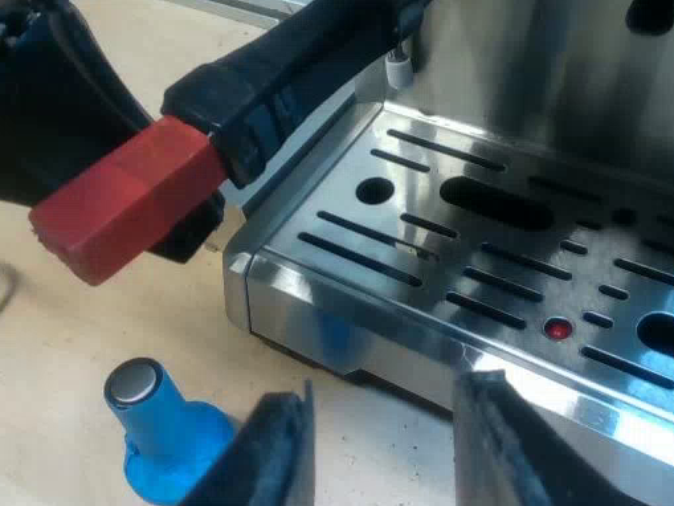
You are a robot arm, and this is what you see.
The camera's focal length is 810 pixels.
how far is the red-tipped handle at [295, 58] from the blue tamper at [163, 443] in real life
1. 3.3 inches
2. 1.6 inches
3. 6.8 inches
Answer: 3
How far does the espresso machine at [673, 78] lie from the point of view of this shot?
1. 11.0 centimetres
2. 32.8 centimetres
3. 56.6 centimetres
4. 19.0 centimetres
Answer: 2
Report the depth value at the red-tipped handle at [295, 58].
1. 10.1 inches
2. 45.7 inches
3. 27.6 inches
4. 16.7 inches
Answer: 1
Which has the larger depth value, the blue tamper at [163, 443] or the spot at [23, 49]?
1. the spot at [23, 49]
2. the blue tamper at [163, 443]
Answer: 2
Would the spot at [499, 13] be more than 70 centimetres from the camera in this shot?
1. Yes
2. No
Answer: 2
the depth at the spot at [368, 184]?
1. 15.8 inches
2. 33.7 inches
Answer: 1
